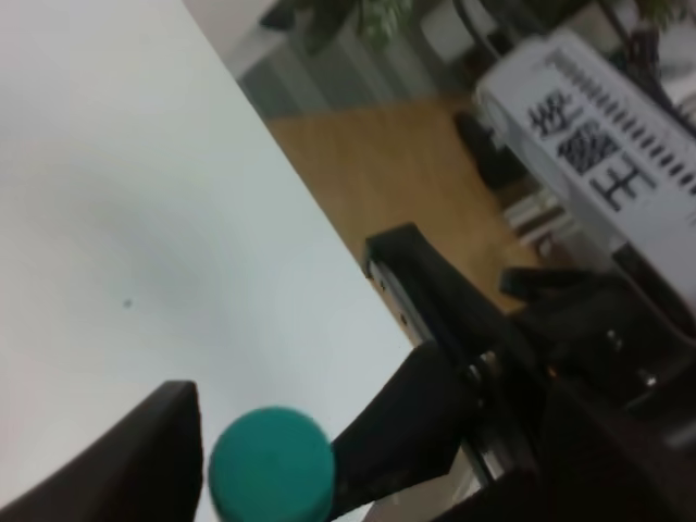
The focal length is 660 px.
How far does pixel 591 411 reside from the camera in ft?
0.343

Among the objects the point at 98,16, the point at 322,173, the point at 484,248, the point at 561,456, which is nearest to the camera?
the point at 561,456

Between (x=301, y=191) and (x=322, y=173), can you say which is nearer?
(x=301, y=191)

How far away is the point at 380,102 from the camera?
2.208 metres

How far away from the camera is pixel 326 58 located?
2.066m

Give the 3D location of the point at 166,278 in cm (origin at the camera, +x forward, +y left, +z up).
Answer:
(47.6, 13.5, -1.0)

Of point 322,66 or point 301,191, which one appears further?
point 322,66

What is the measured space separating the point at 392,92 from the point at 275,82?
69.6 cm

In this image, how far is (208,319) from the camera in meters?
0.482

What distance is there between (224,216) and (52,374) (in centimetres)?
20.7

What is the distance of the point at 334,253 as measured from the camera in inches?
25.38

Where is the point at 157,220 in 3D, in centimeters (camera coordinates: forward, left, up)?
(49.5, 14.7, 3.4)

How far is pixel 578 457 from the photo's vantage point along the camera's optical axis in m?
0.106

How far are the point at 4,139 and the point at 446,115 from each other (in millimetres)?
2366

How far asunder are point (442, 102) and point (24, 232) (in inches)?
96.57

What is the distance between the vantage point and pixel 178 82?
593 millimetres

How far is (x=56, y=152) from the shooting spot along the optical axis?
0.460 meters

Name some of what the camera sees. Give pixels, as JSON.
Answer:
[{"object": "cap", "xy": [271, 465]}]
